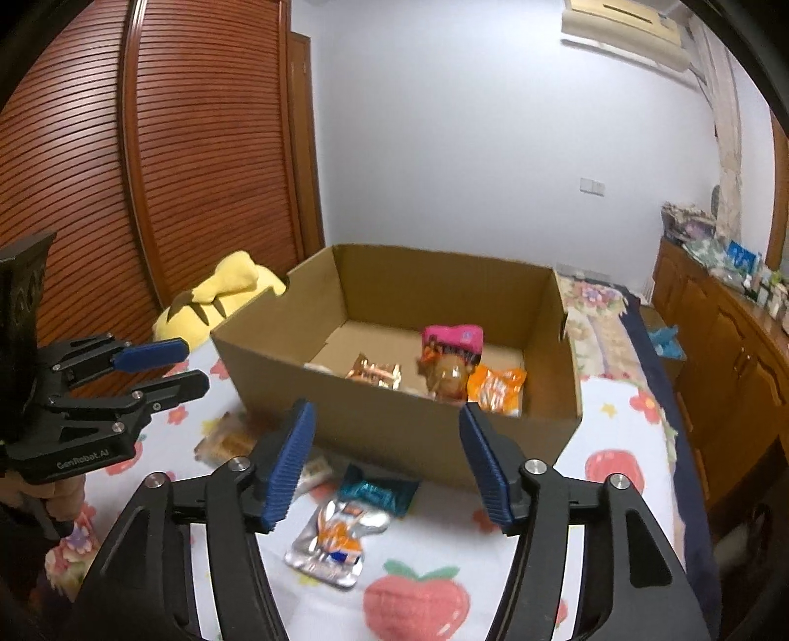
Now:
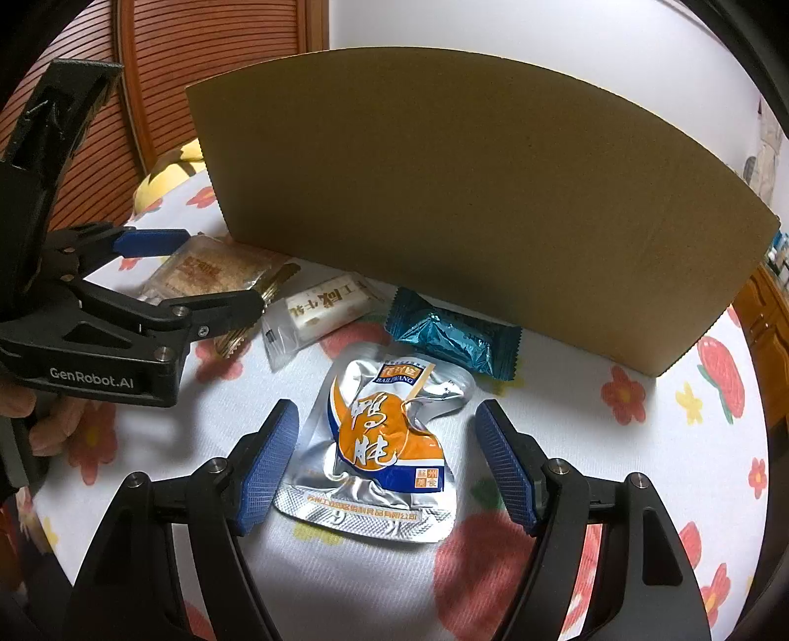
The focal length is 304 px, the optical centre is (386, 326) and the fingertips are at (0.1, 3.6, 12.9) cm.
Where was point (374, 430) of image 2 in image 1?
[333, 535]
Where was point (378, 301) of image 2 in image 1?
[338, 472]
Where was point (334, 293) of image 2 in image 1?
[315, 467]
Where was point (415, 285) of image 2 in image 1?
[360, 458]
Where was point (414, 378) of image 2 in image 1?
[357, 514]
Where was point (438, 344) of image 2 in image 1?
[367, 497]
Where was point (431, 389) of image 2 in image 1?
[363, 521]
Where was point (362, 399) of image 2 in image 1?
[331, 520]
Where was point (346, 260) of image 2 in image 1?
[322, 442]
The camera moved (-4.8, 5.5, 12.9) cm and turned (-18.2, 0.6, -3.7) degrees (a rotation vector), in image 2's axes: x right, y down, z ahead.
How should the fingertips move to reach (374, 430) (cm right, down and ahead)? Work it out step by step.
Match in image 1: (333, 535)
Lens distortion: too large to triangulate
Depth by eye: about 10.2 cm
Right of the camera = (x - centre x) * depth / focal length = (374 - 386) * 10.2 / 304 = -0.4 cm
Down from the camera = (y - centre y) * depth / focal length = (430 - 326) * 10.2 / 304 = 3.5 cm
Offset = (right, down, depth) - fingertips = (-0.4, 3.5, 10.2) - (0.1, 3.6, 12.9) = (-0.5, -0.1, -2.7) cm
Between the fingers? maybe
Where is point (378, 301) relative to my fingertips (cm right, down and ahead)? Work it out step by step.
Match in image 1: (338, 472)
Lens distortion: too large to triangulate
Depth by eye: about 15.0 cm
Right of the camera = (x - centre x) * depth / focal length = (378 - 386) * 15.0 / 304 = -0.4 cm
Down from the camera = (y - centre y) * depth / focal length = (301 - 326) * 15.0 / 304 = -1.2 cm
Offset = (right, down, depth) - fingertips = (-0.4, -1.2, 15.0) - (0.1, 3.6, 12.9) = (-0.5, -4.8, 2.1) cm
Between the fingers? no
